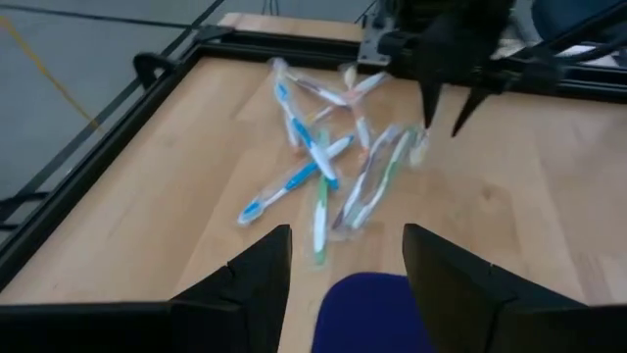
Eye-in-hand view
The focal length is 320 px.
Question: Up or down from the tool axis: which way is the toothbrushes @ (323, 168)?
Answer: Down.

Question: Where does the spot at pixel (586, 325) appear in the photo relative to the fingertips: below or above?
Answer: Below.

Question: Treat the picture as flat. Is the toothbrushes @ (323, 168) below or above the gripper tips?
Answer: Above.

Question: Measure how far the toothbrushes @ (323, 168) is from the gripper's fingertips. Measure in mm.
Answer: 260 mm.

